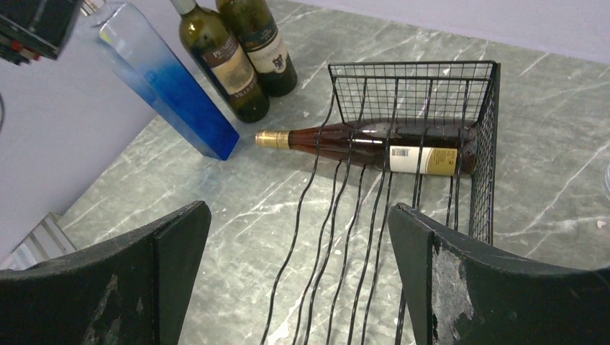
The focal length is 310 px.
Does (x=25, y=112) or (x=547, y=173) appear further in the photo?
(x=25, y=112)

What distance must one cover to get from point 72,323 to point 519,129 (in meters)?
0.527

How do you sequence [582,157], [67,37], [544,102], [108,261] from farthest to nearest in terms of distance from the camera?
[544,102], [582,157], [67,37], [108,261]

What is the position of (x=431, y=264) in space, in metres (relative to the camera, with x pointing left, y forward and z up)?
(-0.038, 0.097, -0.029)

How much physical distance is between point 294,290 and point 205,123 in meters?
0.291

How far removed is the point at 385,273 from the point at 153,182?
45.2cm

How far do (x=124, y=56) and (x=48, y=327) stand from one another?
385 mm

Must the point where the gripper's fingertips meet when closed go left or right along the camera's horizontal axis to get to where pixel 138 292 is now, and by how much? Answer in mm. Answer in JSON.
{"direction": "left", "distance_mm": 44}

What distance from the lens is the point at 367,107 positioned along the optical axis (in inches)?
21.14

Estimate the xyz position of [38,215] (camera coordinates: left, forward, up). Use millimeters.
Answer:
(534, 605, -87)

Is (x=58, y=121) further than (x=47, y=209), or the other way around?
(x=47, y=209)

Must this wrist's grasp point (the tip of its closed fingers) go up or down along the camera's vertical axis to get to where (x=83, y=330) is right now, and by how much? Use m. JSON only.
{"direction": "down", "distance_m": 0.017}

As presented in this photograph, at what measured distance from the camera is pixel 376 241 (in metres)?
0.426

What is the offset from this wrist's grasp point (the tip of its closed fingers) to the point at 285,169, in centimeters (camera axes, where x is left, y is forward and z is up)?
(3.6, 37.4, 2.2)

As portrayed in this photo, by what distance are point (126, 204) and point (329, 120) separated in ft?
1.344

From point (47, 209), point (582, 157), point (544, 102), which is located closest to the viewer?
point (582, 157)

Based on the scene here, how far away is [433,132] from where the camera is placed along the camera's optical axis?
39.4 cm

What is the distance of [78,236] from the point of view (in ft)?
1.902

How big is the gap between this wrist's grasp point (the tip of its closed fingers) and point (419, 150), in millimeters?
286

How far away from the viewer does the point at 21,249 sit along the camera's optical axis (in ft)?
1.952

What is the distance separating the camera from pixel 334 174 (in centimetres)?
49.4

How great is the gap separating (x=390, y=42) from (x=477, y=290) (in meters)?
0.606

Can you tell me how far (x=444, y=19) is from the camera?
562mm

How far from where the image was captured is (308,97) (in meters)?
0.587

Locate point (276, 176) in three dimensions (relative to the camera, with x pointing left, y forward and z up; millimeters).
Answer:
(57, 522, -9)

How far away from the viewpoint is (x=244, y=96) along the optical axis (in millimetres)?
532

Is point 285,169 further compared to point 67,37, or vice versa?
point 285,169
